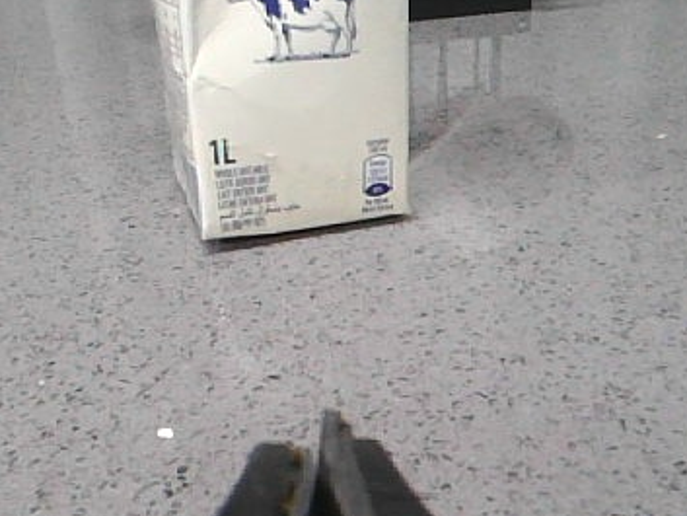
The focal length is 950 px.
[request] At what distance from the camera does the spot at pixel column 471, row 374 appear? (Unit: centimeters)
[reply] Roughly 25 cm.
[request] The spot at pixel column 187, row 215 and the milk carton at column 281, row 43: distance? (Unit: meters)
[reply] Roughly 0.09 m.
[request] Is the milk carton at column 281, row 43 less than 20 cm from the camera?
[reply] No.
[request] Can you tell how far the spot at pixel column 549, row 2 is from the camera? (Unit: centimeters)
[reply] Roughly 61 cm.
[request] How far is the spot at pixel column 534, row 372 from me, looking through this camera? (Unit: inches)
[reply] Roughly 10 in.
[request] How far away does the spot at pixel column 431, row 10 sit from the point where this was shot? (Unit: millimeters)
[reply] Roughly 591 mm.
